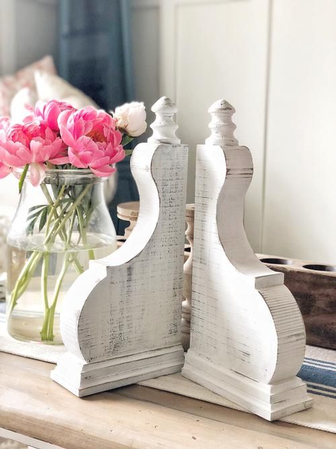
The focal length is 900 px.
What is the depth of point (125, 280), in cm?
98.9
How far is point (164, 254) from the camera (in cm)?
101.8
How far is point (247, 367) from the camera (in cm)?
94.7
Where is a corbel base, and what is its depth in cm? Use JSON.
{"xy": [116, 370], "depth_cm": 99.0}
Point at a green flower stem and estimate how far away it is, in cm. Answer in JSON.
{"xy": [46, 244], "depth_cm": 111.1}
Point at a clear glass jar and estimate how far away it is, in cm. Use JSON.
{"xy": [54, 248], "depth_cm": 111.3}
